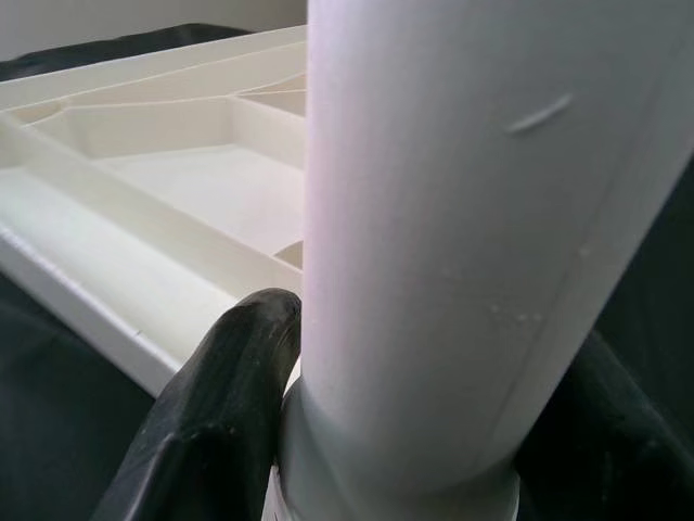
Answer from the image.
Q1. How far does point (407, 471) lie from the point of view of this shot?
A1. 5.9cm

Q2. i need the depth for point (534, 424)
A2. 6.2cm

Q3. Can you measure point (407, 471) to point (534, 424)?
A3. 1.9cm

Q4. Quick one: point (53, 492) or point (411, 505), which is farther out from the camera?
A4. Point (53, 492)

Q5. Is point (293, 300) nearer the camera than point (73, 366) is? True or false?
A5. True

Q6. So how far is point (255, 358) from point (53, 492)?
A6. 10.4cm

